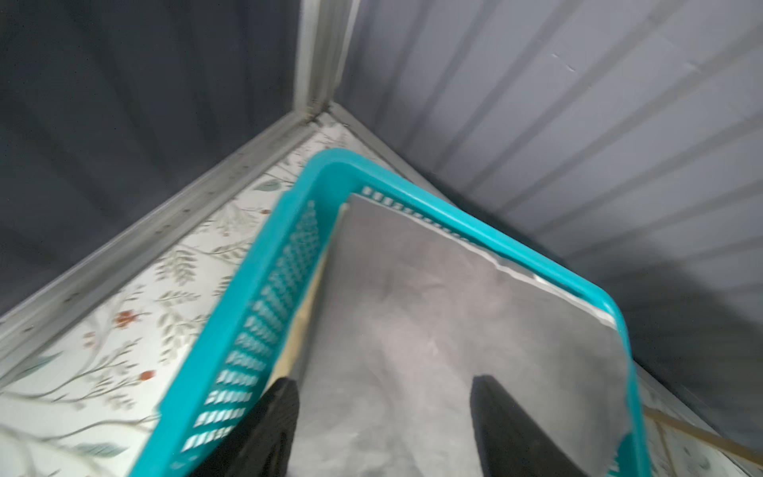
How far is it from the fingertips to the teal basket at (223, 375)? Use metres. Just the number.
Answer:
0.116
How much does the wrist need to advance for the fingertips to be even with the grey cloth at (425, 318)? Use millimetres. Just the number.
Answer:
91
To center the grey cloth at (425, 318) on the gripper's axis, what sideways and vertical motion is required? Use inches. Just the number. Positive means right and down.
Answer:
[1.3, 2.1]
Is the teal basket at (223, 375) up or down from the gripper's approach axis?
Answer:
down
